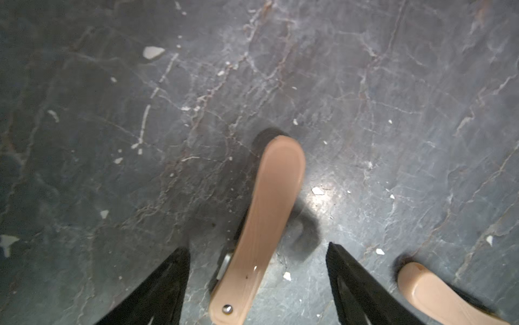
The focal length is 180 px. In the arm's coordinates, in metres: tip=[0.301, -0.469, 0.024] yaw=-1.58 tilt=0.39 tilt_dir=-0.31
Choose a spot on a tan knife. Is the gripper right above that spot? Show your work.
Tan knife: pixel (269, 214)
Going straight down, the gripper lands at: (259, 258)
Error right in the image ≈ 0.004 m
Error up in the image ≈ 0.025 m
Image right, in the arm's axes = (cos(yaw), sin(yaw)) = (cos(-1.58), sin(-1.58)) = (-0.009, -1.000)
Image up, in the arm's axes = (-sin(yaw), cos(yaw)) = (1.000, -0.009)
Move = error right · image right + error up · image up = 0.004 · (-0.009, -1.000) + 0.025 · (1.000, -0.009) = (0.025, -0.004) m
New position = tip + move = (0.301, -0.469) + (0.025, -0.004) = (0.326, -0.473) m
Length of the move = √(0.025² + (-0.004)²) = 0.025 m
Lined up (within 0.02 m)? 0.025 ≥ 0.02, so no
